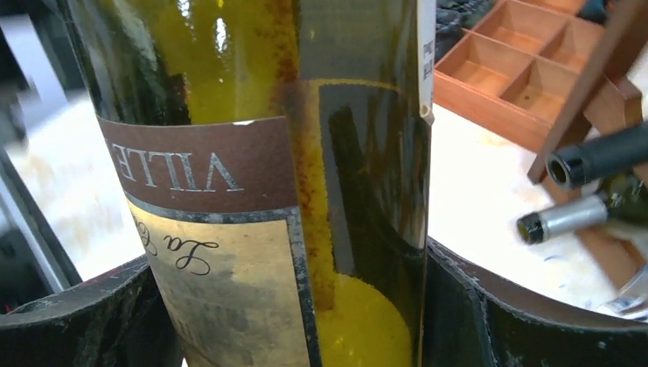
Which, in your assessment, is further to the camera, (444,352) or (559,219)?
(559,219)

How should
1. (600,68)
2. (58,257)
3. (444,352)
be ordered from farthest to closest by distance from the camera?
(58,257)
(600,68)
(444,352)

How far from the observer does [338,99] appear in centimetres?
6.1

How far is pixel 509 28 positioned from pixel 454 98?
154mm

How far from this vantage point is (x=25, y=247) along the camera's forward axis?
466 millimetres

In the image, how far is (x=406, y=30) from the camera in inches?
2.51

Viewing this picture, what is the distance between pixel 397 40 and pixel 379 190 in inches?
1.04

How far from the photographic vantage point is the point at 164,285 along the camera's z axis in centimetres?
8.0

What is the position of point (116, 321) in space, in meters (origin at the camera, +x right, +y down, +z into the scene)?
(-0.042, 0.028, 0.075)

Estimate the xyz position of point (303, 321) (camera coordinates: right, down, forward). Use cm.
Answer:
(-0.4, 2.7, 7.5)

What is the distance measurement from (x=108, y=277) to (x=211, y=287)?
0.038 meters

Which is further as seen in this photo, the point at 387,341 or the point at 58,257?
the point at 58,257

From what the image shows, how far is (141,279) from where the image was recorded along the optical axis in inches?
3.54

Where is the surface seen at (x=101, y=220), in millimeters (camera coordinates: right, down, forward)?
(-290, 48, 484)

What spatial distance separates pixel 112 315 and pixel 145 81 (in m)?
0.048

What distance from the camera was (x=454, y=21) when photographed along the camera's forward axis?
475 mm

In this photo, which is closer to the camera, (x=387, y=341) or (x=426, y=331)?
(x=387, y=341)

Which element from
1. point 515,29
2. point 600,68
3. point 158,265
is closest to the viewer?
point 158,265

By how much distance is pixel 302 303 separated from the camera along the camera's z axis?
7.3 centimetres

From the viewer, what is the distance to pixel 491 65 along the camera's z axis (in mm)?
498

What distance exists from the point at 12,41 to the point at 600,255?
0.498 m

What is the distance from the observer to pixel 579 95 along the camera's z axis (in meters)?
0.308
